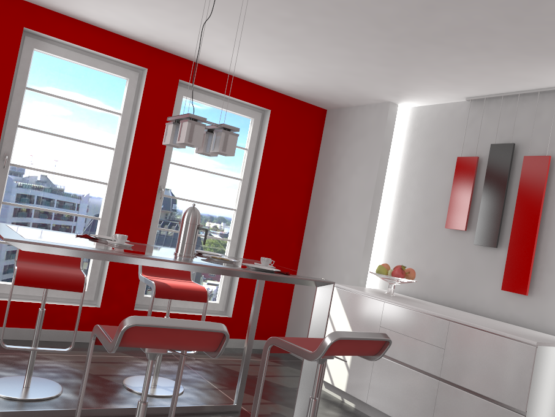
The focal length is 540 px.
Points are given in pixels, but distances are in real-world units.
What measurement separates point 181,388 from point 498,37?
10.1 feet

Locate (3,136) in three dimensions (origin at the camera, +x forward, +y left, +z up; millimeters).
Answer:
(4294, 2152, 565)

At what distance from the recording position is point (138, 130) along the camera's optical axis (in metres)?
4.75

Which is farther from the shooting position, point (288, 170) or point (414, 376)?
point (288, 170)

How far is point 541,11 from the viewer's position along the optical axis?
9.28 feet

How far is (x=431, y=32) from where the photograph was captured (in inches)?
132

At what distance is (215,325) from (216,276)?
11.4ft

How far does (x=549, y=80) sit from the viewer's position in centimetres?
377

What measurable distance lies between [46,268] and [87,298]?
147cm

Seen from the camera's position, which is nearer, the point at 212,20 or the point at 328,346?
the point at 328,346

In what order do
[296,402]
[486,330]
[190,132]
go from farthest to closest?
[486,330] > [296,402] > [190,132]

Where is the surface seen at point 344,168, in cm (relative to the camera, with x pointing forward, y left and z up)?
(543, -67, 40)

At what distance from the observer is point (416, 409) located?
3.61 meters

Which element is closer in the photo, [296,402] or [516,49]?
[296,402]

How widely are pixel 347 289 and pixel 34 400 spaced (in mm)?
2379

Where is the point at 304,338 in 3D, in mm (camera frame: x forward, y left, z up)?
(2595, -131, -623)

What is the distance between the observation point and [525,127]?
4085mm

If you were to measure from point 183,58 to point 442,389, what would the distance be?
11.4 ft

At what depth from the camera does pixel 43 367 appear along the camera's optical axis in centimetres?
378

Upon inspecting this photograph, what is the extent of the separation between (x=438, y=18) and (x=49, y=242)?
2407 mm

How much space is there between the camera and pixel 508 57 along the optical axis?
3.50 meters

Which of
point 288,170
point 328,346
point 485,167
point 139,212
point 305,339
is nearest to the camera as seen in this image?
point 328,346

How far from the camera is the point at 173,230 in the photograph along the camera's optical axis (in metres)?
5.11
